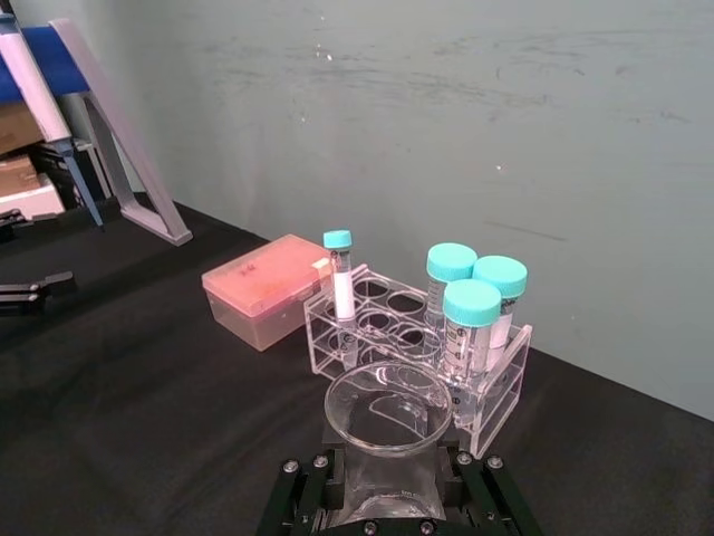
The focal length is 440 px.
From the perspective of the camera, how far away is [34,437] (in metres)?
0.344

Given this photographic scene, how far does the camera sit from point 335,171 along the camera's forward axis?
0.862 m

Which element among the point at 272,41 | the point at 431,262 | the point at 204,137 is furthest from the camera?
the point at 204,137

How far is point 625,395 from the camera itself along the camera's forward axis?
0.341 meters

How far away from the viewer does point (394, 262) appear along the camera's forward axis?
866 mm

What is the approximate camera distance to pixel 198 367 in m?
0.398

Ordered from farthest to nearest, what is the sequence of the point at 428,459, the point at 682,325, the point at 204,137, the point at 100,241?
the point at 204,137, the point at 100,241, the point at 682,325, the point at 428,459

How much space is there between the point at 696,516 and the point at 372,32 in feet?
2.240

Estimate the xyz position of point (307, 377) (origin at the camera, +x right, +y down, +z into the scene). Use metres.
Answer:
(-0.042, 0.094, 0.380)

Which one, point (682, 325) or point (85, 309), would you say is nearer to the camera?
point (85, 309)

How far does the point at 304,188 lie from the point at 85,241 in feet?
1.463

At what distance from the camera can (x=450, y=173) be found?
2.279 ft

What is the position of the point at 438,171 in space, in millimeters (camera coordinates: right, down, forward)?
(133, -157, 707)

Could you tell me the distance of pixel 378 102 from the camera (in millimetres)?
723

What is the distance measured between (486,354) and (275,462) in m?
0.169

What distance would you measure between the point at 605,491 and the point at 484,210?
465 millimetres

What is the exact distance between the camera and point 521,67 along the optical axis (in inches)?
22.00

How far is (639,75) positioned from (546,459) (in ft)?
1.415

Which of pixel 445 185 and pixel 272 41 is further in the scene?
pixel 272 41

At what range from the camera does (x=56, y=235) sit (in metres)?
0.648

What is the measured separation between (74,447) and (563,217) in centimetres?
61.0

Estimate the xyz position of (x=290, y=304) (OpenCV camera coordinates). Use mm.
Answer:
(-61, 33, 412)

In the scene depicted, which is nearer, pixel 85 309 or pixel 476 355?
pixel 476 355
